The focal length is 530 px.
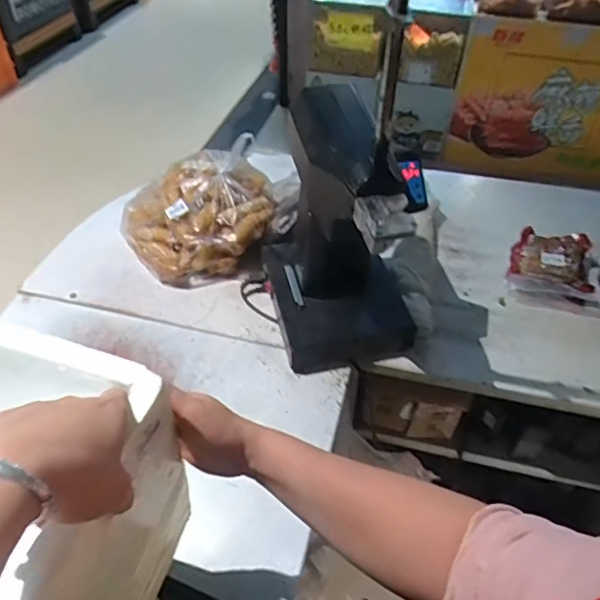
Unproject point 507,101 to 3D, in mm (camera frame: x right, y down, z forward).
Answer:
(928, -889, 2383)

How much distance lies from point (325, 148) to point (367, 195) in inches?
4.65

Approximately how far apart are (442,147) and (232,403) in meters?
2.136

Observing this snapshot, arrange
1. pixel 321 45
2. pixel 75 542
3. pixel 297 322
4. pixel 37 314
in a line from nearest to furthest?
pixel 75 542 < pixel 297 322 < pixel 37 314 < pixel 321 45

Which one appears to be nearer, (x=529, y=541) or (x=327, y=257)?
(x=529, y=541)

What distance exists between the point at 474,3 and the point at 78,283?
84.90 inches

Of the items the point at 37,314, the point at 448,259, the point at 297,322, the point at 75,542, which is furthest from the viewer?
the point at 448,259

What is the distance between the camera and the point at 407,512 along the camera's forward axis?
41.9 centimetres

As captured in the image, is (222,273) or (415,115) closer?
(222,273)

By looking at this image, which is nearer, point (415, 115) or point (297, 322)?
point (297, 322)

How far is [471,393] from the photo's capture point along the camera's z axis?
87.0cm

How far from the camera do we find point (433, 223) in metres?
1.103

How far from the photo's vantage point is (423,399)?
0.941 metres

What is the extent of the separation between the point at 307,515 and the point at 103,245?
0.755 metres

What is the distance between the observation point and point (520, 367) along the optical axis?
0.857m

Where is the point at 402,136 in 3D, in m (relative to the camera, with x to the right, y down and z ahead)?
(0.500, -0.799, 2.605)

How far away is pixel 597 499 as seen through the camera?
1.092 meters

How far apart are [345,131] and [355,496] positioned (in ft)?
1.506

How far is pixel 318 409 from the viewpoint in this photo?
81.4 centimetres

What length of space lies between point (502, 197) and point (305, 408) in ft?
2.283

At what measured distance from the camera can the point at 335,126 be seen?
70.2 cm

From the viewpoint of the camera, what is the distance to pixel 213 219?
96.4 centimetres

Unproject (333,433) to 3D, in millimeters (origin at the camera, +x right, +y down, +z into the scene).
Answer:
(49, 197, 791)
